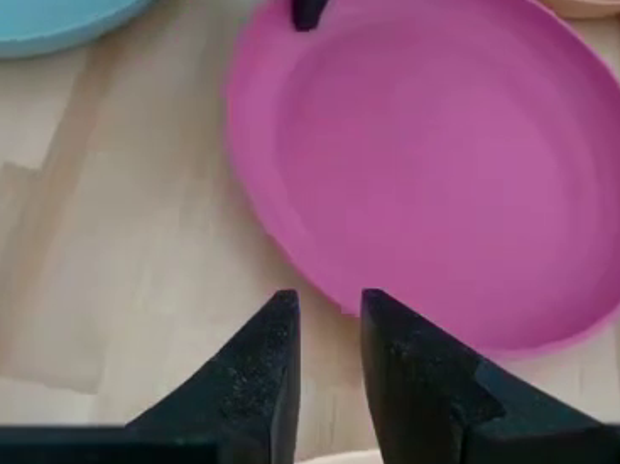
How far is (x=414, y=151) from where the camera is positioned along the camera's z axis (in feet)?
0.818

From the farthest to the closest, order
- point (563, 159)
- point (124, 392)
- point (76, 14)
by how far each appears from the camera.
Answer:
point (563, 159) → point (76, 14) → point (124, 392)

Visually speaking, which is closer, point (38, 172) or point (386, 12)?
point (38, 172)

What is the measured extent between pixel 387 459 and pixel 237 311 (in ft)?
0.390

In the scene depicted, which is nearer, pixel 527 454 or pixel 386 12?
pixel 527 454

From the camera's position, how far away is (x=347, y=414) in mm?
201

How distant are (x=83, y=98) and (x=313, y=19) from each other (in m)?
0.107

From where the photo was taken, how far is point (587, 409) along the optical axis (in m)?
0.226

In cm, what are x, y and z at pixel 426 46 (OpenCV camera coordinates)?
(5.7, -9.1, 26.9)

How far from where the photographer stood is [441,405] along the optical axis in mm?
70

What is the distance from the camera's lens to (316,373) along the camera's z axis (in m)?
0.204

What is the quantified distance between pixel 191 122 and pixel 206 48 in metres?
0.042

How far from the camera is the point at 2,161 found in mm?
205

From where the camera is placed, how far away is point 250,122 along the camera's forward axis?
0.225 m

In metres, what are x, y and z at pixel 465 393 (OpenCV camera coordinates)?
(0.019, 0.019, 0.067)

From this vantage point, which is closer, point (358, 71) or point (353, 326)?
point (353, 326)

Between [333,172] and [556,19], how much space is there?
14.0cm

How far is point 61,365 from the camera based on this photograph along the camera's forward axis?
18.3 centimetres

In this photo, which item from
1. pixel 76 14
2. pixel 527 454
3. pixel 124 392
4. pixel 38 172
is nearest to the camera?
pixel 527 454

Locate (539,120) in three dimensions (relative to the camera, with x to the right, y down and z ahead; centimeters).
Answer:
(11.1, -5.4, 26.9)

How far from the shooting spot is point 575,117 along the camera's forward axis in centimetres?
26.8

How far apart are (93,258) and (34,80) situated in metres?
0.084
